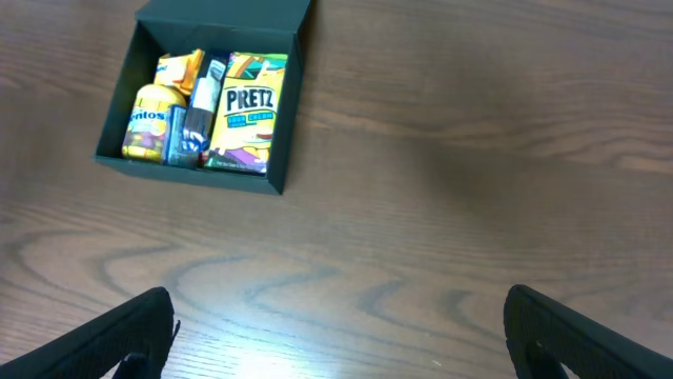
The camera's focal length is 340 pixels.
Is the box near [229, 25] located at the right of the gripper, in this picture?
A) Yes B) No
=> B
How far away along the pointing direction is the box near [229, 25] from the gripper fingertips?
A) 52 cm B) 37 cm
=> B
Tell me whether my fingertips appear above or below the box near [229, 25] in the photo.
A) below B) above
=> A
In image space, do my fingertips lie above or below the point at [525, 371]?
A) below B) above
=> B
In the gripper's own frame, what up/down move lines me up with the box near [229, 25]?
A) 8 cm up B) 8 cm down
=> A
